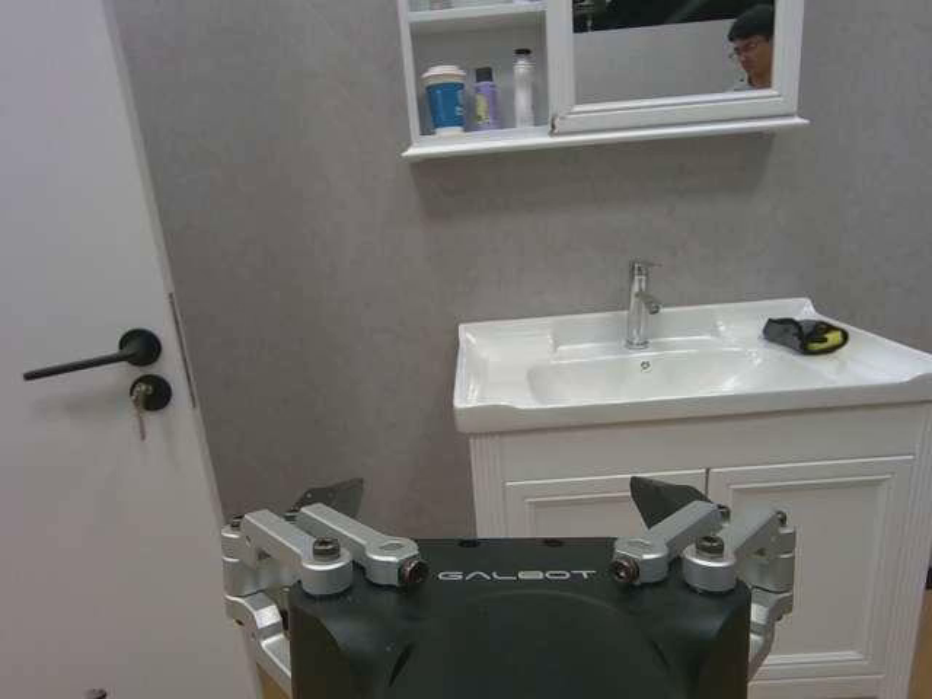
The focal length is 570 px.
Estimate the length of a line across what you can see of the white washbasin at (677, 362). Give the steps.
Physical span: about 79.7 cm
Edge pixels: (456, 379), (904, 346)
Span in the image = sqrt((904 - 456)^2 + (379 - 346)^2) = 449 px
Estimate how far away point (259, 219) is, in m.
1.28
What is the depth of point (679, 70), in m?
1.12
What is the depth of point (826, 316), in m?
1.33
